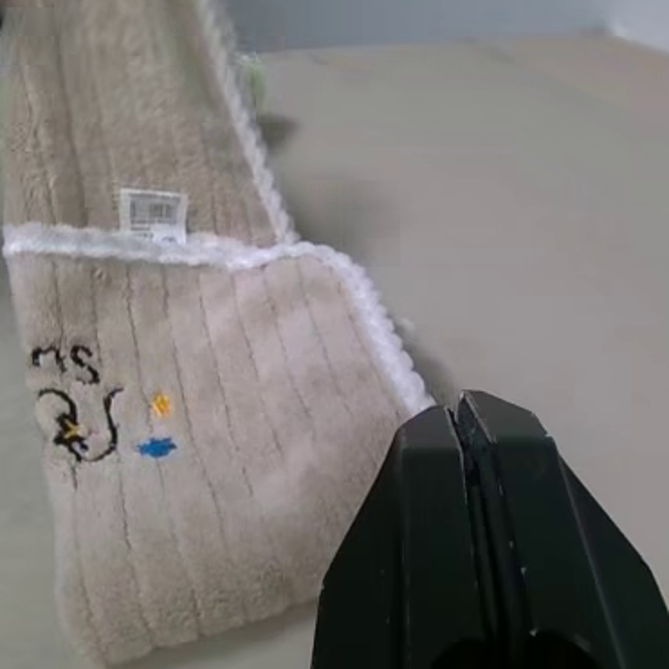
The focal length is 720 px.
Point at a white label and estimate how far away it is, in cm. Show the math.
Position in the image: (137, 219)
Endpoints: (120, 214), (184, 218)
Apparent size = sqrt((184 - 120)^2 + (218 - 214)^2) = 64 px
True size: about 2.3 cm
Depth = focal length * true size / apparent size = 720 * 2.3 / 64 = 25.9 cm
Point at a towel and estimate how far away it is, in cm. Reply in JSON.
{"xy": [130, 284], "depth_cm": 25.2}
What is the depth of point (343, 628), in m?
0.061
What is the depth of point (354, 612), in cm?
6.2
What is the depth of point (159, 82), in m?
0.264
